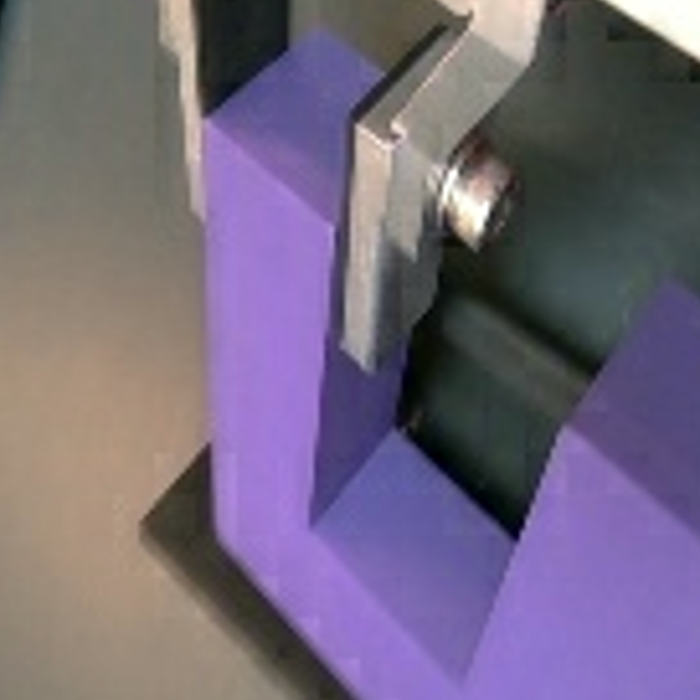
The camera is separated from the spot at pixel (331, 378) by 151 mm.
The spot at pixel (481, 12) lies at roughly 111 mm from the camera.
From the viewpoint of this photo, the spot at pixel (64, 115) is 277 mm away.
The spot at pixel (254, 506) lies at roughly 187 mm from the camera.
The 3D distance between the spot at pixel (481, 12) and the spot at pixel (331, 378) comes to 59 mm.
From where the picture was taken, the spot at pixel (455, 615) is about 169 mm away.
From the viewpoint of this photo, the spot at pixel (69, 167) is 276 mm away.
